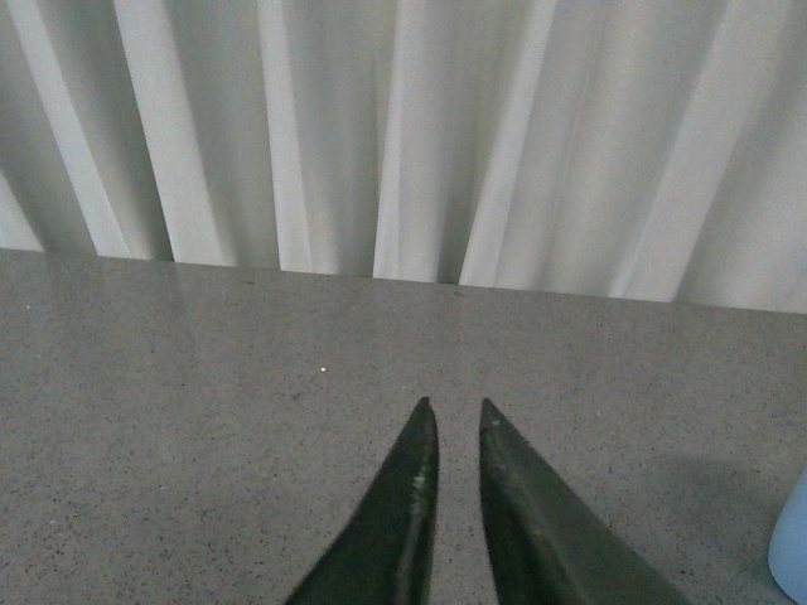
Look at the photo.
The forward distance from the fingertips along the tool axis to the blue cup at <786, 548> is 13 cm.
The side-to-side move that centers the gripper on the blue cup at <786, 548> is 25 cm right.
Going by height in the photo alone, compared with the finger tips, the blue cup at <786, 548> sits lower.
